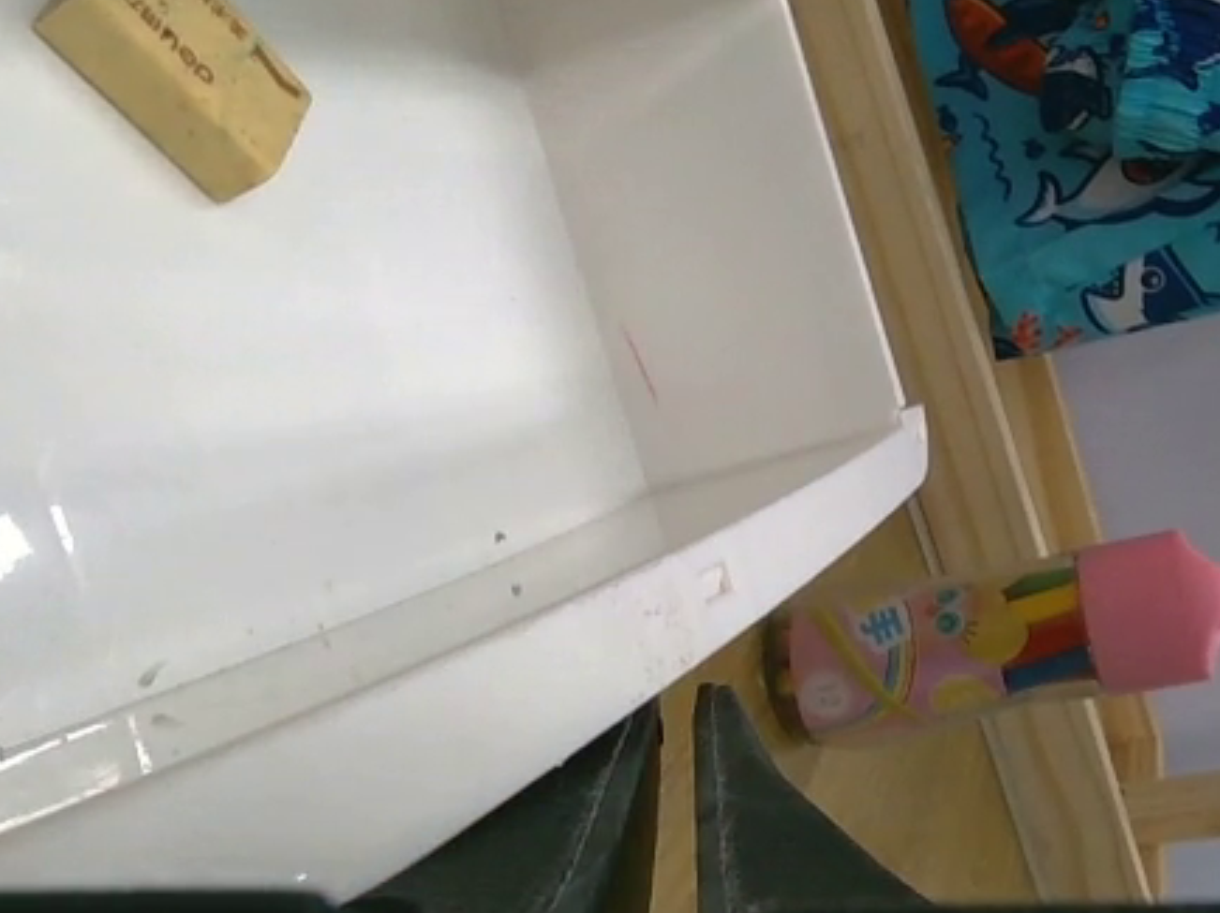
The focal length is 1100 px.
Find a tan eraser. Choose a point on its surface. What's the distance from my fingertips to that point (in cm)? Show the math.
Where the fingertips would meet: at (674, 708), depth ≈ 14.9 cm
Tan eraser: at (141, 23), depth ≈ 14.6 cm
Forward = object depth - fingertip depth = 14.6 - 14.9 = -0.3 cm
Right of the fingertips ≈ -7.1 cm
Down from the fingertips ≈ -9.2 cm
Distance = √(forward² + right² + down²) = √((-0.3)² + (-7.1)² + (-9.2)²) = 11.6 cm
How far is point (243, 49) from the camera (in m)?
0.16
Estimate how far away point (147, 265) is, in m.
0.16
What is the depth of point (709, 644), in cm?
14.0
